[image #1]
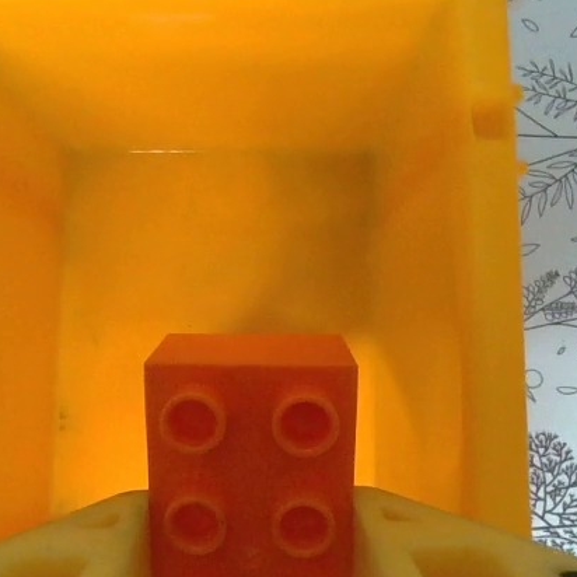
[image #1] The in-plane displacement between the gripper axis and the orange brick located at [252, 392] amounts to 0.0 in right and 1.0 in up.
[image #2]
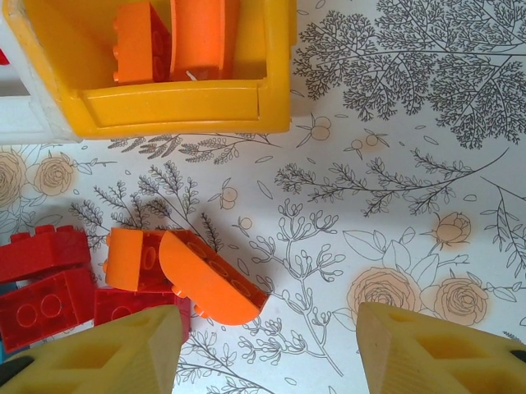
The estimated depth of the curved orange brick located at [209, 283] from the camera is 6.3 in.
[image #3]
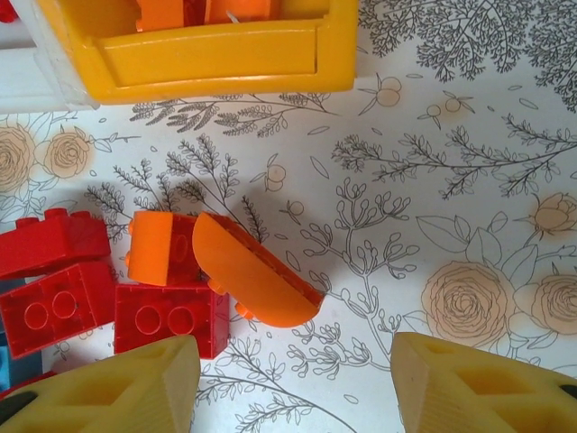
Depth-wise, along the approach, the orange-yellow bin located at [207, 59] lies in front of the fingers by 3.6 in.
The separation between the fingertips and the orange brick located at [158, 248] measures 3.3 in.
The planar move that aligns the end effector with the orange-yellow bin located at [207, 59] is 1.4 in left and 2.7 in up.
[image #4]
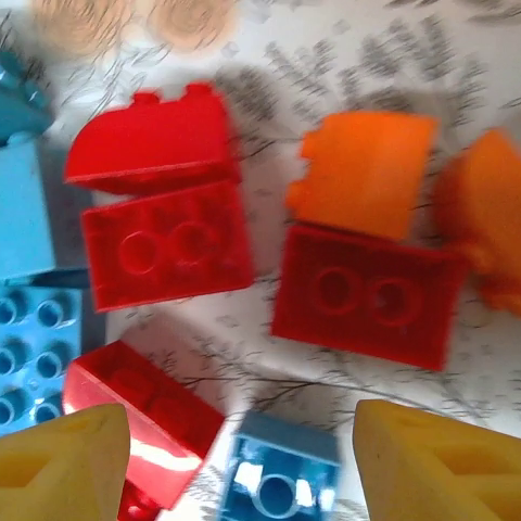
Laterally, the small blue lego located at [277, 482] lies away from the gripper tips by 0.4 in right.
